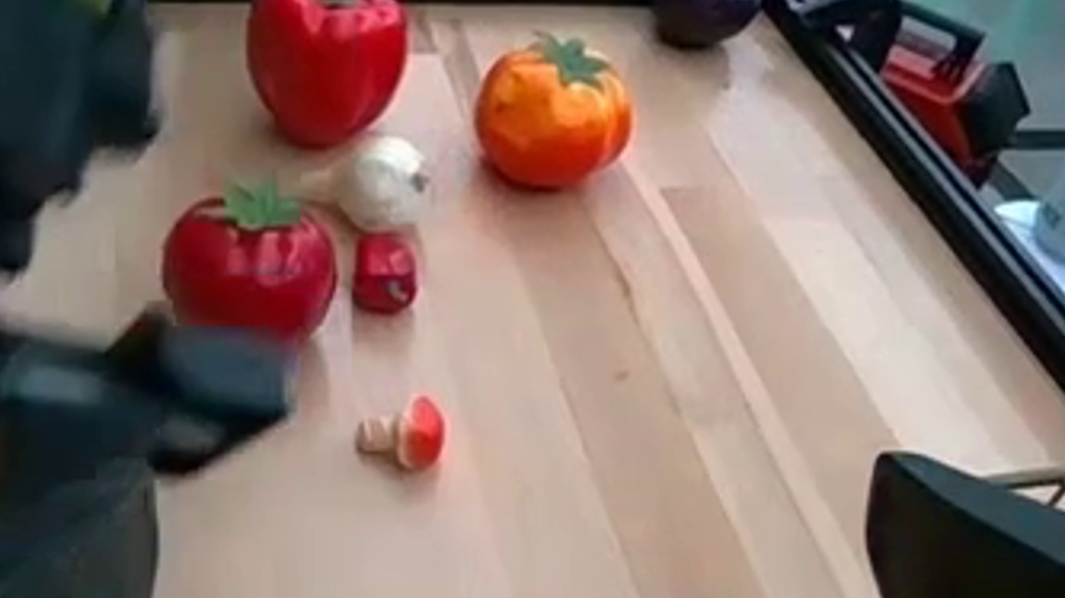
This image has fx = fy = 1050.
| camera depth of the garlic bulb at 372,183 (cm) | 48.9 |
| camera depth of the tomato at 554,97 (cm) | 51.8 |
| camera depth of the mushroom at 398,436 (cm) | 41.5 |
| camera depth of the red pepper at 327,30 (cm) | 50.5 |
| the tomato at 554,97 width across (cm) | 7.5 |
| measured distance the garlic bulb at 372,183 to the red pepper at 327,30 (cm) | 8.1 |
